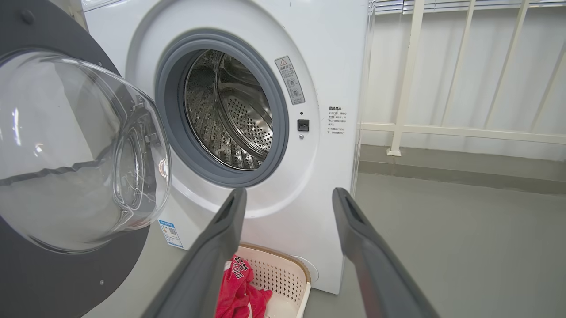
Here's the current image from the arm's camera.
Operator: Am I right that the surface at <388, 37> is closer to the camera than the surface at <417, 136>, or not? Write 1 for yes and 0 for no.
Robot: 1
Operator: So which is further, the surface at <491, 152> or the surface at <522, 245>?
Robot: The surface at <491, 152>.
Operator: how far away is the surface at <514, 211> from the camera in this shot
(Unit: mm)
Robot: Approx. 853 millimetres.
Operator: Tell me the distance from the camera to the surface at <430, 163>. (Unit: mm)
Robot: Approx. 1136 millimetres.
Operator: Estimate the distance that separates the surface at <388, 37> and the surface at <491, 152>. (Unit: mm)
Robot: Approx. 855 millimetres.
